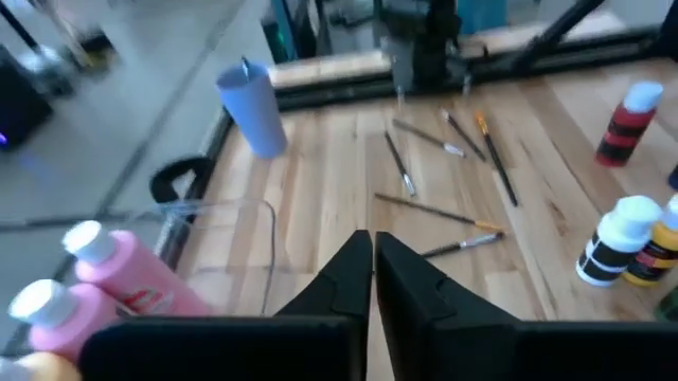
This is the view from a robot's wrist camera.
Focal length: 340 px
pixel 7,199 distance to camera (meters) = 2.185
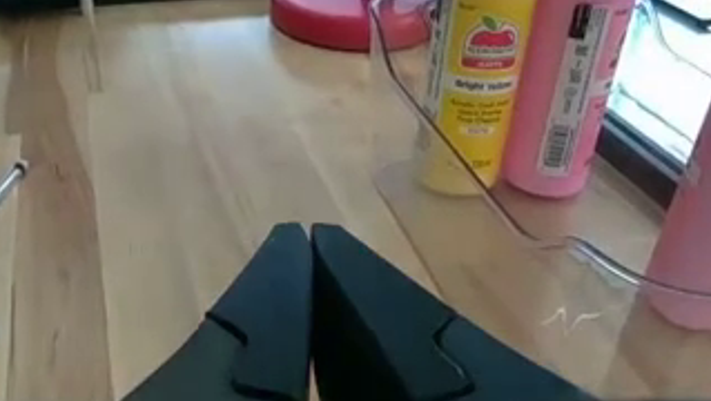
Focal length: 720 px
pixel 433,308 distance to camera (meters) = 0.079
